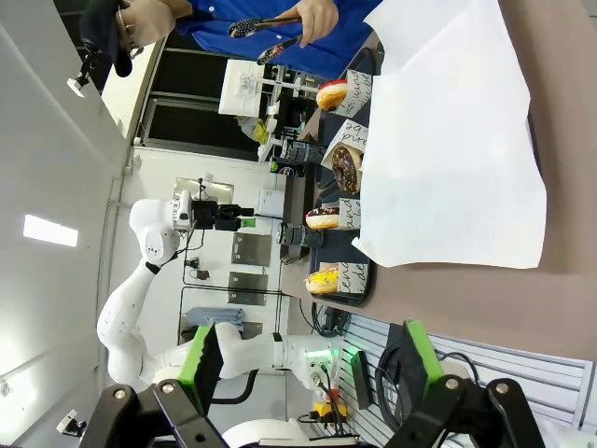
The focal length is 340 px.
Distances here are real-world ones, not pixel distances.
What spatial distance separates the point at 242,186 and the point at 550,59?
8.777 feet

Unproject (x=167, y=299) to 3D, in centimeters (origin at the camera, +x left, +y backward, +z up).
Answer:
(108.8, -277.1, -55.7)

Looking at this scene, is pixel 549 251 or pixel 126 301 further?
pixel 126 301

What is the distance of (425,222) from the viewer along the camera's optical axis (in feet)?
1.320

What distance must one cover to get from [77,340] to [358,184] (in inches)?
99.75

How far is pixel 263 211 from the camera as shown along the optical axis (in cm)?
273.6

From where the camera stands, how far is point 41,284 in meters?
1.743

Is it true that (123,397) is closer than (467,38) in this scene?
Yes

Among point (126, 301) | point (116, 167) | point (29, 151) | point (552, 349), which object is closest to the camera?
point (552, 349)

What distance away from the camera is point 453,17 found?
33.1 cm

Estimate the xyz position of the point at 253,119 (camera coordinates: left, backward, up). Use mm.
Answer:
(255, -2070, 728)

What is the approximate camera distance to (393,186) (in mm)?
464

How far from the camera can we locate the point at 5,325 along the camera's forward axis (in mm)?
1360

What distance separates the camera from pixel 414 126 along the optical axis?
16.55 inches

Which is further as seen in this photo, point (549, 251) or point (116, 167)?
point (116, 167)

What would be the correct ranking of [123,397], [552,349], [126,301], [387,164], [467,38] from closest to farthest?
[123,397] < [552,349] < [467,38] < [387,164] < [126,301]

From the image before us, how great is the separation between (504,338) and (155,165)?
290.4 cm

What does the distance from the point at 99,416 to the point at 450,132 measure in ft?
1.346

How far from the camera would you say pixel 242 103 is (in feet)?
6.405

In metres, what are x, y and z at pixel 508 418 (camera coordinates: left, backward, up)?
(-0.060, -0.071, -0.051)

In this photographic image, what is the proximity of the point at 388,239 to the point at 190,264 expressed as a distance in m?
2.539

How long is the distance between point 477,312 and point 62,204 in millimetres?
2430

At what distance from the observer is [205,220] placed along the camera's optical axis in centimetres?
79.1
